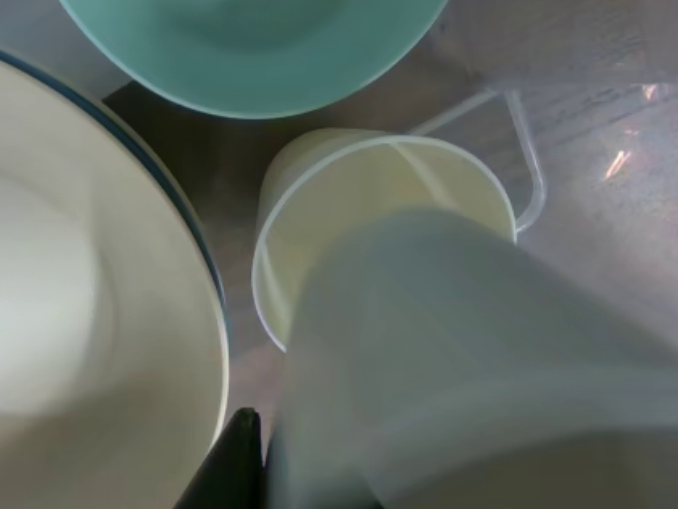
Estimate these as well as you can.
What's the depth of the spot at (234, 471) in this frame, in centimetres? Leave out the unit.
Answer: 6.9
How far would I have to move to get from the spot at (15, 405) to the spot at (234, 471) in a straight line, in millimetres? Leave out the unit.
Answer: 188
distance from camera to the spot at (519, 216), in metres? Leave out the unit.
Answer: 0.264
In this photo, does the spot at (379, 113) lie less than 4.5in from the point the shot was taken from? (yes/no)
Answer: no
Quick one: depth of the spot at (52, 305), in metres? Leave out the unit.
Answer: 0.199
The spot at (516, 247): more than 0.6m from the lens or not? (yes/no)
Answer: no
